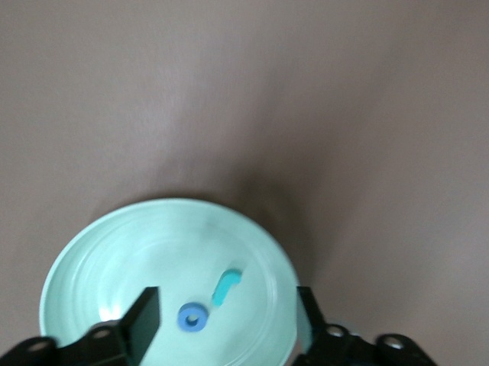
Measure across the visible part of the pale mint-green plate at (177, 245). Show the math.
True size ≈ 18.4 cm
Edges: (45, 282), (296, 282)
Size in pixels = 296 - 45 = 251 px
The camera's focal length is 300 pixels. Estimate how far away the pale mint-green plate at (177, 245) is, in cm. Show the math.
Depth = focal length × true size / size in pixels = 300 × 18.4 / 251 = 22.0 cm
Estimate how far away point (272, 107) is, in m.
0.228
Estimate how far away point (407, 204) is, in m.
0.256
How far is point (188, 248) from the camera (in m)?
0.237
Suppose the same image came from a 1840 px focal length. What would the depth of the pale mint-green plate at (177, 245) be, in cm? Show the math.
Depth = focal length × true size / size in pixels = 1840 × 18.4 / 251 = 134.9 cm
